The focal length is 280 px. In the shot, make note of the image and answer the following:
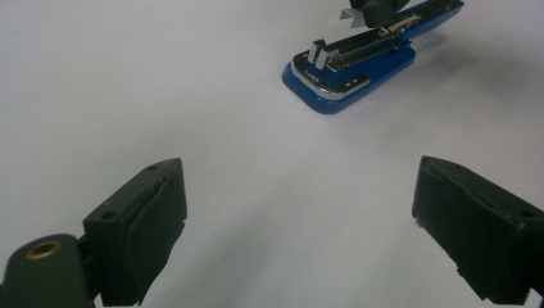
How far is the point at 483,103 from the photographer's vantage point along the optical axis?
0.815 ft

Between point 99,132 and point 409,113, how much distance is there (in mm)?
228

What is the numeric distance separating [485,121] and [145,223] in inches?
10.77

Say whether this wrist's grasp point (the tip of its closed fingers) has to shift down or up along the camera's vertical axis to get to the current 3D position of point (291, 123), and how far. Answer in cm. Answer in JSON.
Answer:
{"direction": "up", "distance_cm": 2.9}

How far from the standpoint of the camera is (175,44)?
23.8 centimetres

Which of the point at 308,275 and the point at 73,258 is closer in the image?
the point at 73,258

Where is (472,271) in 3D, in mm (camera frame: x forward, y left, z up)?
(71, -52, -30)

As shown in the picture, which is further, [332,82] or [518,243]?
[332,82]

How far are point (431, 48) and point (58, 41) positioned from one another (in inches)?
13.67

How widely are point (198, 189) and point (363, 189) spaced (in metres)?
0.10

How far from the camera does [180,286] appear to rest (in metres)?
0.13

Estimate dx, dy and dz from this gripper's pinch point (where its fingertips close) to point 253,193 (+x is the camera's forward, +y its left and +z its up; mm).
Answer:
(52, 21, -16)

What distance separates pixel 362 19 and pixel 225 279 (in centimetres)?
19.1

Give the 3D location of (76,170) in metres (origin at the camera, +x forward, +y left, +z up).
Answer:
(0.158, 0.112, -0.009)

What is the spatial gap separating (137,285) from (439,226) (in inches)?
3.31

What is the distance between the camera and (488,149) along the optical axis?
214 mm

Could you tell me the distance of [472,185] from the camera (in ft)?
0.24

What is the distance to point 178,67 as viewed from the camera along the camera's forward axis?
221mm

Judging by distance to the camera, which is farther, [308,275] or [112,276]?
[308,275]

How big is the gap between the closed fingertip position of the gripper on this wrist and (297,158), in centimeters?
7.1

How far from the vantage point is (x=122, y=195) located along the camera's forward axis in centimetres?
7.0

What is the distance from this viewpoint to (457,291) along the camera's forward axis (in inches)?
5.81

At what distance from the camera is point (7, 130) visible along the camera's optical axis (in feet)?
0.55

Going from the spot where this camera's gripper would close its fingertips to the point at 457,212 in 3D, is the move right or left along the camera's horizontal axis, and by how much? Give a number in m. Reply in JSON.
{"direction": "right", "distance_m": 0.041}

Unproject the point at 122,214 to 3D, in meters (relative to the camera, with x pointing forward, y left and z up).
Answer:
(0.062, 0.034, -0.014)

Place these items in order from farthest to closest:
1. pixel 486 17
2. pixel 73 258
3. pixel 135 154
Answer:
pixel 486 17 → pixel 135 154 → pixel 73 258

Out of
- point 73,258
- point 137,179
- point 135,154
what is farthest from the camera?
point 135,154
